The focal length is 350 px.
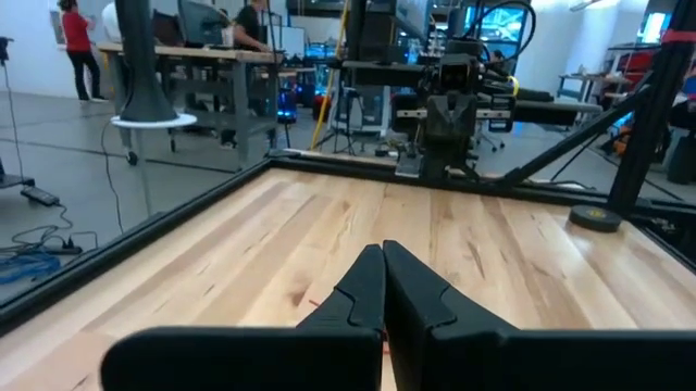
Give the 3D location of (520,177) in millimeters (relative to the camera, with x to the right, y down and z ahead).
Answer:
(354, -45, 732)

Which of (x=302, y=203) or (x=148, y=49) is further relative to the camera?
(x=148, y=49)

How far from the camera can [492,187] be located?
75.6cm

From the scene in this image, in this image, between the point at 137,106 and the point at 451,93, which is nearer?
the point at 451,93

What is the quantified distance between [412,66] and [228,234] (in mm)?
869

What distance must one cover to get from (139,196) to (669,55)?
2.724 meters

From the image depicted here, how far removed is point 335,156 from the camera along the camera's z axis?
0.906 metres

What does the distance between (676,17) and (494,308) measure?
59.9 cm

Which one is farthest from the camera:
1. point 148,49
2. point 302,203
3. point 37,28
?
point 37,28

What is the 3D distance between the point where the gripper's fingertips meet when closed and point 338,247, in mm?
394

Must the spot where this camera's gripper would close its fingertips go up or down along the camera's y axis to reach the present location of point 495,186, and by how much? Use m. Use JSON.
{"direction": "up", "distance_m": 0.046}

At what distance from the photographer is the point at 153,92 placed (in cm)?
180.1

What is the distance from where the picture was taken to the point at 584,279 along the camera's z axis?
460 millimetres

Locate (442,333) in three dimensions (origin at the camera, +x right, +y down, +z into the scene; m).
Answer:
(0.015, 0.022, 0.057)

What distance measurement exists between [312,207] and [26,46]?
17.455 ft

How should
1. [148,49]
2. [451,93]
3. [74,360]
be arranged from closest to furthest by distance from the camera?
[74,360] < [451,93] < [148,49]

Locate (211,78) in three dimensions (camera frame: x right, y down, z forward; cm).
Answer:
(-132.1, -114.1, 332.6)

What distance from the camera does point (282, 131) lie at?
3.817 m

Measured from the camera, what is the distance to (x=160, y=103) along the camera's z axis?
180.7 cm

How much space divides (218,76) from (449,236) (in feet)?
10.886

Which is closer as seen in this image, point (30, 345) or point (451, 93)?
point (30, 345)

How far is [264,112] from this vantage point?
357.4 cm

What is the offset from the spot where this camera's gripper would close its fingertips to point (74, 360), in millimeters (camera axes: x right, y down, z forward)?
(-246, 119, 188)

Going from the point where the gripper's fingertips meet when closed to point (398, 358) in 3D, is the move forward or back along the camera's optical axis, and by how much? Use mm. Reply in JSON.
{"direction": "back", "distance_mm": 27}

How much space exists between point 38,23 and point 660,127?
5.679 m

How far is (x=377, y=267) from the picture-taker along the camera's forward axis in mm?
85

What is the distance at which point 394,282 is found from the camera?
0.081m
